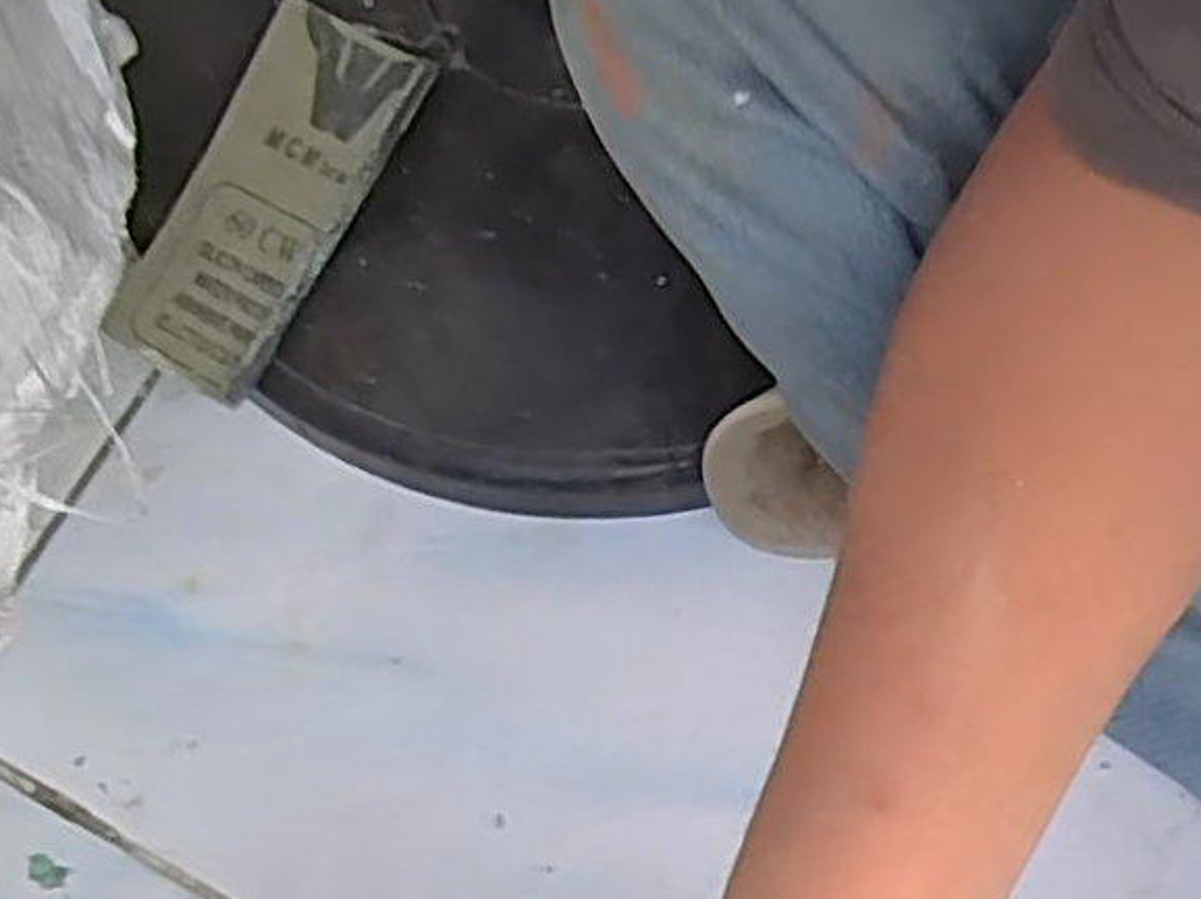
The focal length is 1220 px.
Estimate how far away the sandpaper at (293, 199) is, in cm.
43.2
